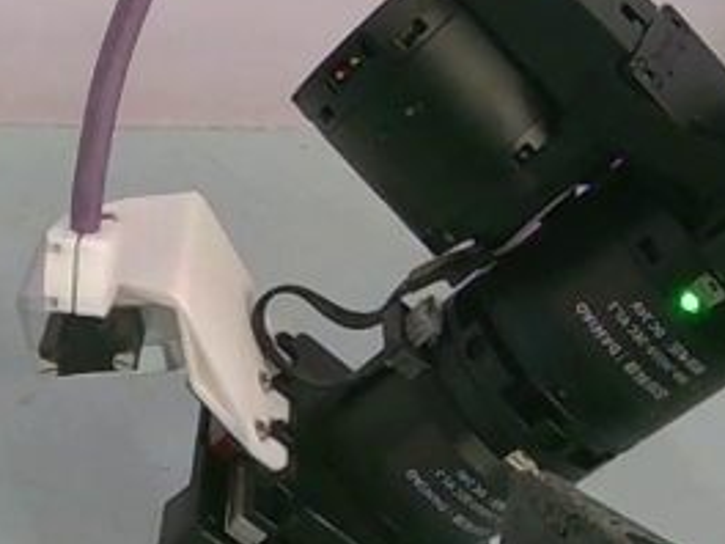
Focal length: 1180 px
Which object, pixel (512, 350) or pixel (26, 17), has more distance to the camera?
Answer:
pixel (26, 17)
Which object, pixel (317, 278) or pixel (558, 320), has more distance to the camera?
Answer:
pixel (317, 278)
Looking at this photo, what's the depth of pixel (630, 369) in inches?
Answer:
10.8 inches
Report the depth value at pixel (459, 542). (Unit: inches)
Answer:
11.7 inches
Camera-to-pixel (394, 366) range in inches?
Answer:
11.6 inches
